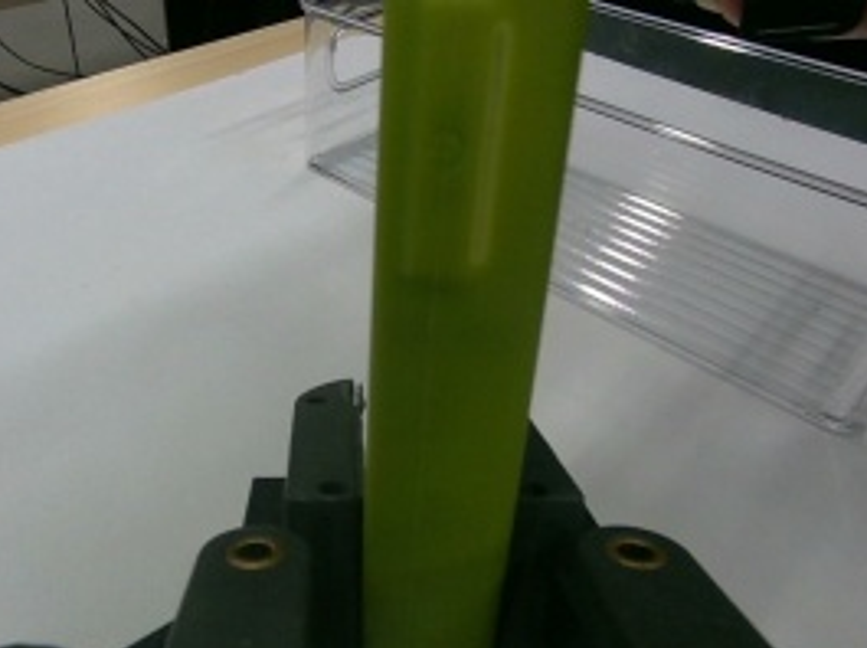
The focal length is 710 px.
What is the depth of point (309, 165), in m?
0.344
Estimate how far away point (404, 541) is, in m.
0.073
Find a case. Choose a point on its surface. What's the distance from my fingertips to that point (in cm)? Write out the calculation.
Where the fingertips would meet: pixel (404, 439), depth ≈ 11.4 cm
Case: pixel (459, 378), depth ≈ 6.5 cm
Ahead = object depth - fingertip depth = 6.5 - 11.4 = -4.9 cm
Right of the fingertips ≈ 0.1 cm
Down from the fingertips ≈ -0.9 cm
Straight-line distance = √(ahead² + right² + down²) = √((-4.9)² + 0.1² + (-0.9)²) = 5.0 cm
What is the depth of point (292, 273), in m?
0.284
